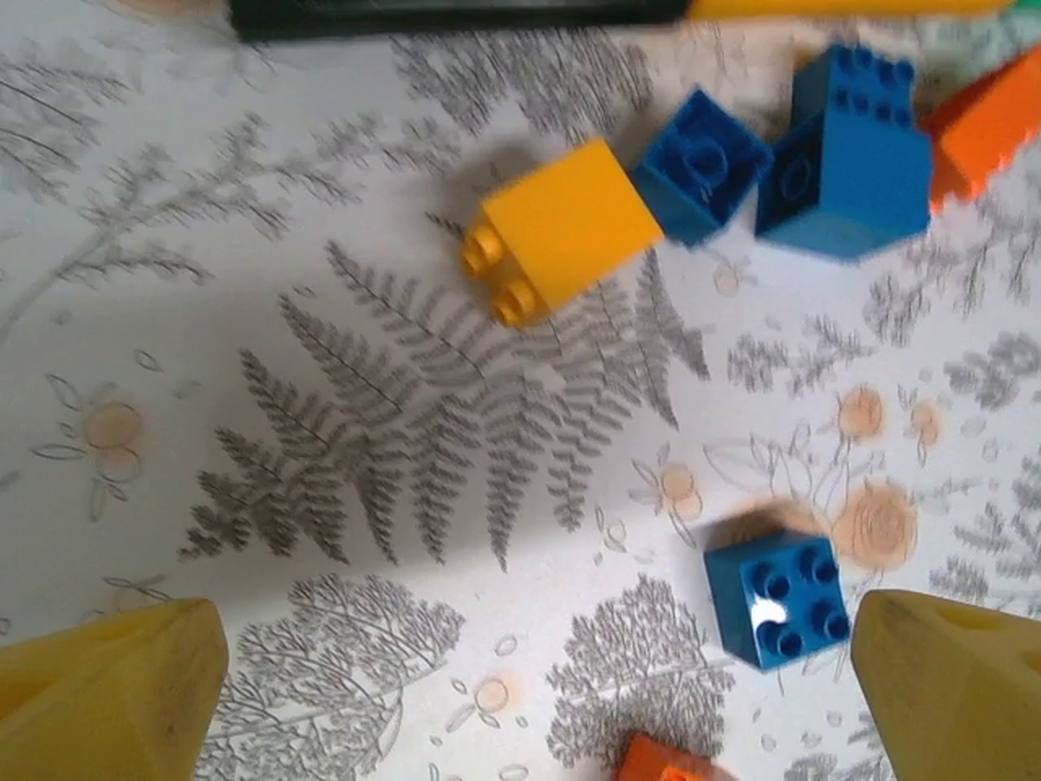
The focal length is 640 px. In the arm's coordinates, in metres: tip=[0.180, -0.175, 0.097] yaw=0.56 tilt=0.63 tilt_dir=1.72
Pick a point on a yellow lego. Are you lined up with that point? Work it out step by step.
Yellow lego: at (558, 228)
Where the gripper would land if lowered straight down: (449, 552)
Gap right in the image ≈ 0.023 m
Gap up in the image ≈ 0.082 m
Image right, in the arm's axes = (cos(yaw), sin(yaw)) = (cos(0.56), sin(0.56)) = (0.847, 0.531)
Image up, in the arm's axes = (-sin(yaw), cos(yaw)) = (-0.531, 0.847)
Move = gap right · image right + gap up · image up = 0.023 · (0.847, 0.531) + 0.082 · (-0.531, 0.847) = (-0.024, 0.082) m
Goal = tip + move = (0.180, -0.175) + (-0.024, 0.082) = (0.156, -0.093) m
Distance to move = √((-0.024)² + 0.082²) = 0.085 m
Lined up (within 0.02 m)? 0.085 ≥ 0.02, so no
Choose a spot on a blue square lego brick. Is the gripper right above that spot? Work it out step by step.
Blue square lego brick: at (775, 584)
Where the gripper would land if lowered straight down: (449, 552)
Gap right in the image ≈ 0.090 m
Gap up in the image ≈ -0.011 m
Image right, in the arm's axes = (cos(yaw), sin(yaw)) = (cos(0.56), sin(0.56)) = (0.847, 0.531)
Image up, in the arm's axes = (-sin(yaw), cos(yaw)) = (-0.531, 0.847)
Move = gap right · image right + gap up · image up = 0.090 · (0.847, 0.531) + (-0.011) · (-0.531, 0.847) = (0.082, 0.038) m
Goal = tip + move = (0.180, -0.175) + (0.082, 0.038) = (0.262, -0.137) m
Distance to move = √(0.082² + 0.038²) = 0.090 m
Lined up (within 0.02 m)? 0.090 ≥ 0.02, so no
